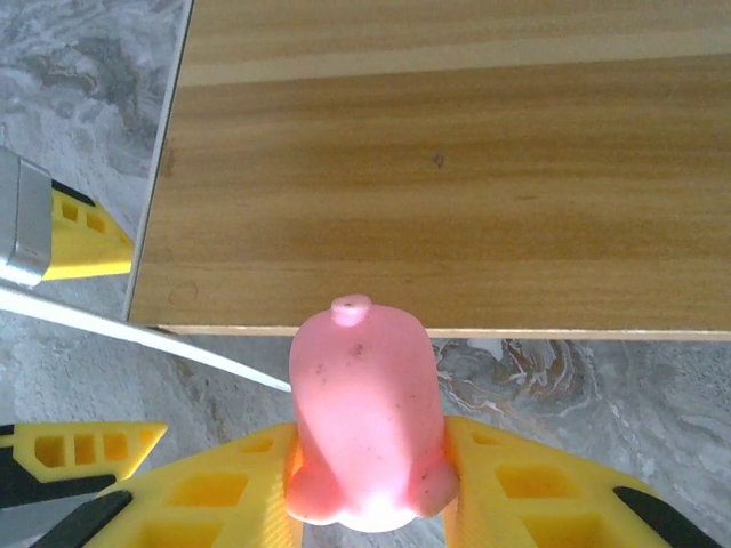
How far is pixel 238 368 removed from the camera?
17.5 centimetres

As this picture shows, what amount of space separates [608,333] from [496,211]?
0.133 feet

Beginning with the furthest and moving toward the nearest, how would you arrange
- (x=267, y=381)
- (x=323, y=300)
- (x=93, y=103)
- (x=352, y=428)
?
(x=93, y=103), (x=267, y=381), (x=323, y=300), (x=352, y=428)

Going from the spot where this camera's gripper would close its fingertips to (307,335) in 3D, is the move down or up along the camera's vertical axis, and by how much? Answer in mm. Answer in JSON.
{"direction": "up", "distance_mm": 24}

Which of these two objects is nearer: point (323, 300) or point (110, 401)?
point (323, 300)

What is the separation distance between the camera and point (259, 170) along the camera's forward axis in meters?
0.130

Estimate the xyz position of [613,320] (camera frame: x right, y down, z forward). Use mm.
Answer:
(58, 11, 105)

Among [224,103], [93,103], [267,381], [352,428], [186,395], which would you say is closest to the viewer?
[352,428]

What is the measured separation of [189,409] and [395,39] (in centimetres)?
24.0

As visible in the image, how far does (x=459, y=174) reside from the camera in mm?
122

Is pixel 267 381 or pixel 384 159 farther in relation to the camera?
pixel 267 381

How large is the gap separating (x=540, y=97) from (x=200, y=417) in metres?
0.252

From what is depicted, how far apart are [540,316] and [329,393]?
57 millimetres

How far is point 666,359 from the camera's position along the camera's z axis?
249mm

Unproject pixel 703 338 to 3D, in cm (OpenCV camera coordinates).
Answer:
(8.1, 1.5, 10.6)

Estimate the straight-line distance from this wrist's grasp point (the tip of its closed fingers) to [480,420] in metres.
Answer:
0.177

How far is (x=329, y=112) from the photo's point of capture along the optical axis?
133 mm

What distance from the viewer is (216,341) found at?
28.6 centimetres

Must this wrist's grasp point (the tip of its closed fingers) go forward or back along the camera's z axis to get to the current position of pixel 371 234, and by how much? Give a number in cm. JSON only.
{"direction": "forward", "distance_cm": 2.6}

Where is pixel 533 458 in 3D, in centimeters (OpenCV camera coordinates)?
(2.7, 3.0, 7.2)

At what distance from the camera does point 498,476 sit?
70 millimetres

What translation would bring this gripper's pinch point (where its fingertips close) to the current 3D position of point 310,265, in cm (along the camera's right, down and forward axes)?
(-1.6, -3.8, 2.5)

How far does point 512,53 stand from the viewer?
0.432ft

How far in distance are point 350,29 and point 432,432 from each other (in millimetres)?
125

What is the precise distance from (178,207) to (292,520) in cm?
9.1

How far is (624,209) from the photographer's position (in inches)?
4.44

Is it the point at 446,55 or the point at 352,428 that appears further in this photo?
the point at 446,55
